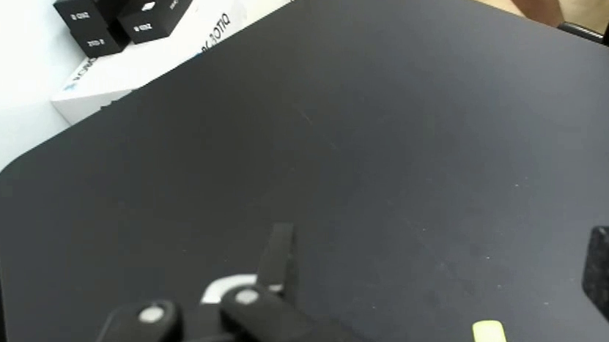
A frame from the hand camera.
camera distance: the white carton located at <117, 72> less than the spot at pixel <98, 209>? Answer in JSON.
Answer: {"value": false}
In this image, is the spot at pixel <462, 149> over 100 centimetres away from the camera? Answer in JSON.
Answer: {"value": false}
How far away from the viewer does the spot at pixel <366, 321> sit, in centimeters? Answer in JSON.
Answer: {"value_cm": 43.9}
